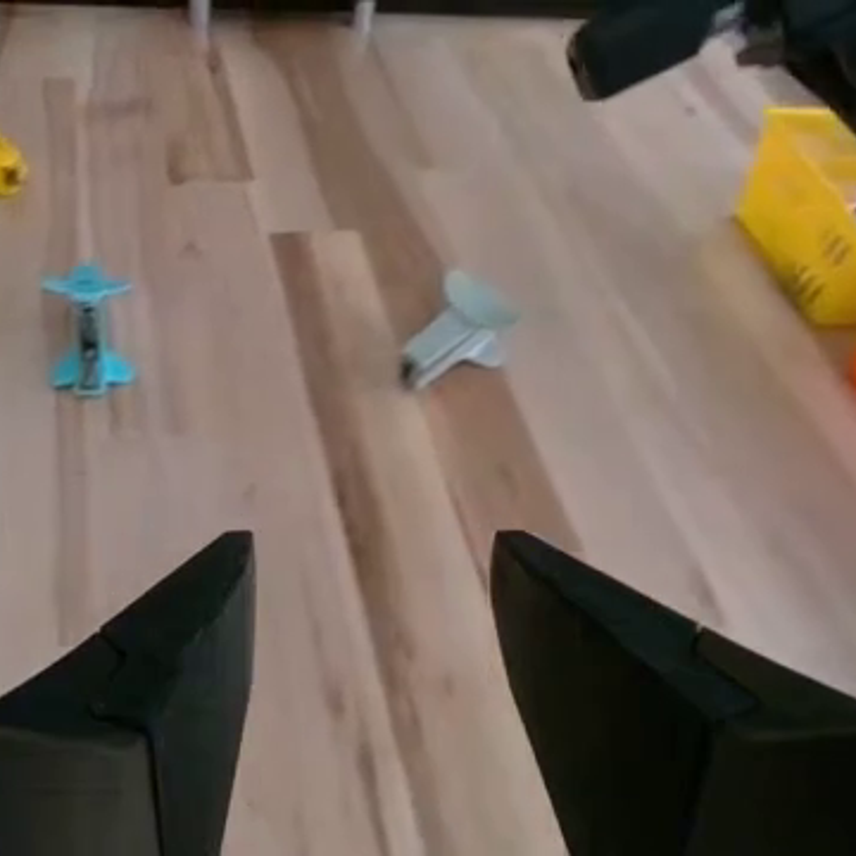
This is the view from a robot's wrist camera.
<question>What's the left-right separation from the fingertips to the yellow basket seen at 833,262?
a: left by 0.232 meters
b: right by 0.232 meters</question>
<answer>b</answer>
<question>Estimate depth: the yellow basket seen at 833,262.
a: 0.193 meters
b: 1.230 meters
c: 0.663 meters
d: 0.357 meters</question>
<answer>d</answer>
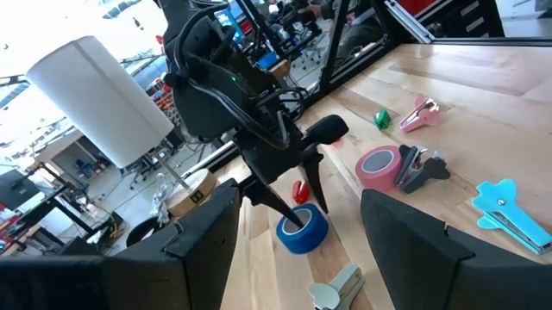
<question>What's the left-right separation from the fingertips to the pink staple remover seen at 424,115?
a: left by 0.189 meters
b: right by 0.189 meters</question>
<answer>b</answer>
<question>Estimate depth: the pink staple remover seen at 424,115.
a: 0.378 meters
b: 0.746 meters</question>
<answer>a</answer>
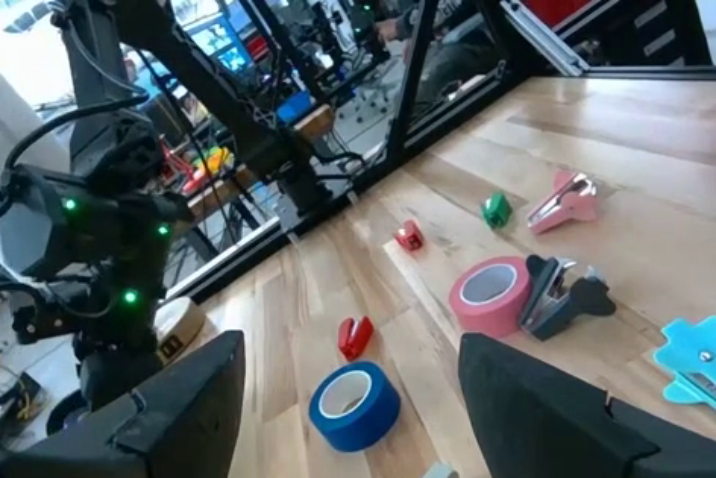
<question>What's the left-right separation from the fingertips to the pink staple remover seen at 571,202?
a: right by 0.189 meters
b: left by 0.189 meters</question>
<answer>a</answer>
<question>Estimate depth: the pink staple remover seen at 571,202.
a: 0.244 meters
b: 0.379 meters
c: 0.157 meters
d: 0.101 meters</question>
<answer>b</answer>
